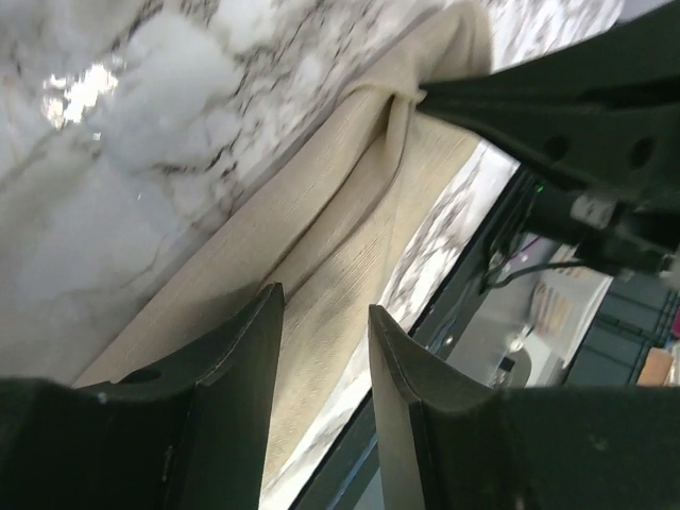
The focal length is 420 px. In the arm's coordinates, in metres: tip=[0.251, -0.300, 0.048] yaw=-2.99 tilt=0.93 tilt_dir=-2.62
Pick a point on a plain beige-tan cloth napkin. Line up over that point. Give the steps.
Plain beige-tan cloth napkin: at (326, 228)
Where the gripper would land: (300, 299)
Gap right in the image ≈ 0.020 m
Gap up in the image ≈ 0.020 m
Image right, in the arm's axes = (cos(yaw), sin(yaw)) = (cos(-2.99), sin(-2.99)) = (-0.989, -0.151)
Image up, in the arm's axes = (-sin(yaw), cos(yaw)) = (0.151, -0.989)
Move = gap right × image right + gap up × image up = 0.020 × (-0.989, -0.151) + 0.020 × (0.151, -0.989) = (-0.017, -0.023) m
Goal = tip + move = (0.251, -0.300) + (-0.017, -0.023) = (0.234, -0.323) m
Distance to move = √((-0.017)² + (-0.023)²) = 0.029 m
Lined up already (within 0.02 m)? 0.029 ≥ 0.02, so no
